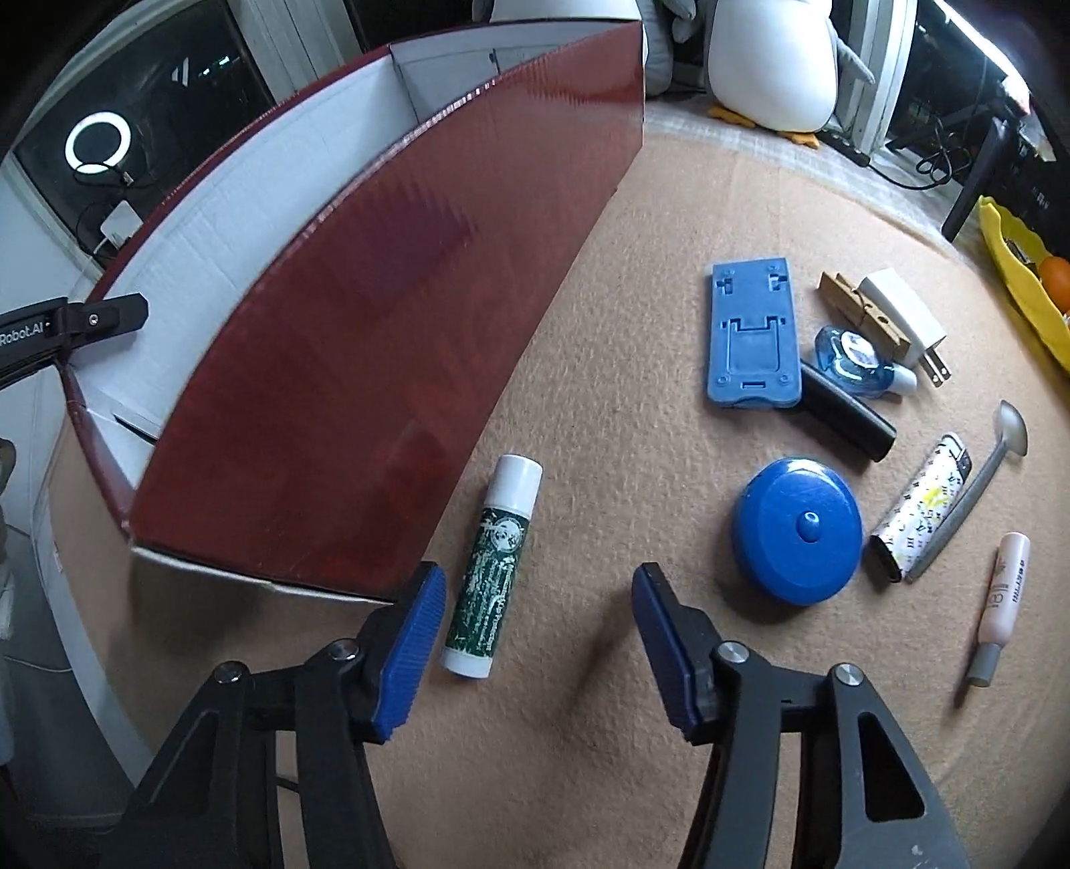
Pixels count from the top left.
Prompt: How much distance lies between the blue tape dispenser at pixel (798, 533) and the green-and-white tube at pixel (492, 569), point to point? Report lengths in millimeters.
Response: 96 millimeters

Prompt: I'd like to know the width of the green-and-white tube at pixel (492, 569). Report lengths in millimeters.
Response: 14 millimeters

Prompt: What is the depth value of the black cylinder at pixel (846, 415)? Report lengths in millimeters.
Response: 123 millimeters

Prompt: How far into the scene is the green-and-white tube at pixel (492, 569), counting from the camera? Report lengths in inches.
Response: 4.7 inches

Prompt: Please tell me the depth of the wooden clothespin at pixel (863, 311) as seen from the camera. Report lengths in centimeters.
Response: 13.2 centimeters

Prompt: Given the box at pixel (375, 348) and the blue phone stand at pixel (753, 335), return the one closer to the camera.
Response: the box

